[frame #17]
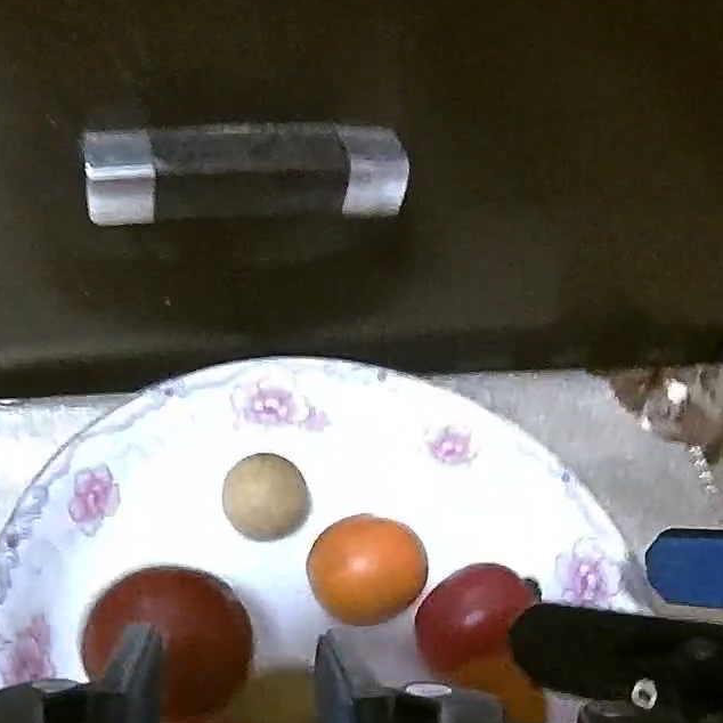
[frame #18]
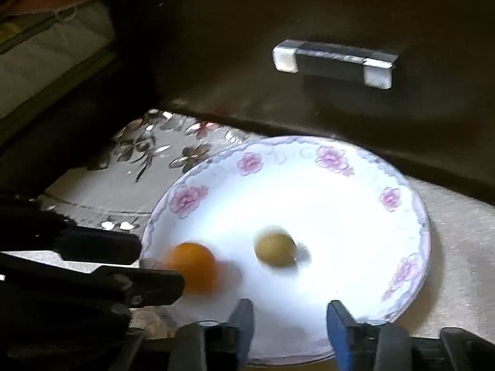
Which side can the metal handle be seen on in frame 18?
right
